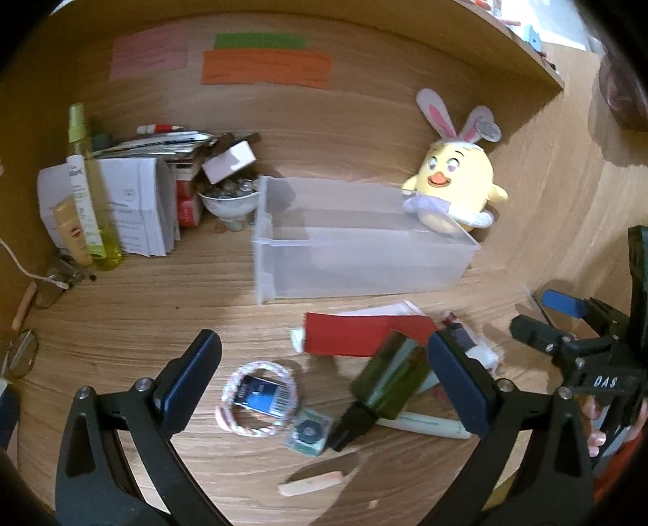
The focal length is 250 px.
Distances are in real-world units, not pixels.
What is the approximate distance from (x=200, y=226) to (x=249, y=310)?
0.610ft

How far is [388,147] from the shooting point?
1.417 feet

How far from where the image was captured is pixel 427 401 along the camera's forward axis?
178 mm

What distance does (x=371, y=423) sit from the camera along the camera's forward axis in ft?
0.446

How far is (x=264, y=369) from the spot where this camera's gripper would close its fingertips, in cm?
9.5

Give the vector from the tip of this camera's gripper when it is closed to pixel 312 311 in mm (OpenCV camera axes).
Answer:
(-11, 16, 120)

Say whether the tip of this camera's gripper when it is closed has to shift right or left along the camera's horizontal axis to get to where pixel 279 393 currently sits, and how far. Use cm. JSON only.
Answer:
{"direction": "left", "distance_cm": 3.4}

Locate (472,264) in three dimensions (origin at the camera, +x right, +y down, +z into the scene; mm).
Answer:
(249, 5, 364)

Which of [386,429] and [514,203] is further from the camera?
[514,203]

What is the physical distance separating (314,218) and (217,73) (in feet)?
0.951

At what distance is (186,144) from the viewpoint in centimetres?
24.2

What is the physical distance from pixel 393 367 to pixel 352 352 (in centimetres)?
4.7

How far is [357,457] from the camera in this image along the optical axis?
13.8cm

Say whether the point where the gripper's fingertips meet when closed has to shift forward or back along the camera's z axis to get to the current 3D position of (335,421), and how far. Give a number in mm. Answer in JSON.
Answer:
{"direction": "forward", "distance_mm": 31}

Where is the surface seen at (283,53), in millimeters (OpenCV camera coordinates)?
(-64, -327, 285)

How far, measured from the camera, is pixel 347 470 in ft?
0.422

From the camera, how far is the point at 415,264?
0.257m

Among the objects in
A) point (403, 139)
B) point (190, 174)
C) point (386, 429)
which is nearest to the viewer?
point (386, 429)

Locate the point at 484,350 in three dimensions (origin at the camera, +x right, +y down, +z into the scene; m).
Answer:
(0.146, 0.080, 0.181)

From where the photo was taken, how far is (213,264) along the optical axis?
0.935 ft

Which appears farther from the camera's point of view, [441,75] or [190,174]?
[441,75]

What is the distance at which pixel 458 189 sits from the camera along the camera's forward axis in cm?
35.3

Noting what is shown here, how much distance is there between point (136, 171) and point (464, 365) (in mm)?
322

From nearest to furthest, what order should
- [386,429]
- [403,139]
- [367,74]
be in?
[386,429], [367,74], [403,139]

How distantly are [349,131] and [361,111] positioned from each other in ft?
0.150

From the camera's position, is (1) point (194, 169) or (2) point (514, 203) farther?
(2) point (514, 203)

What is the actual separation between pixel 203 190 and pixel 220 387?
0.892ft
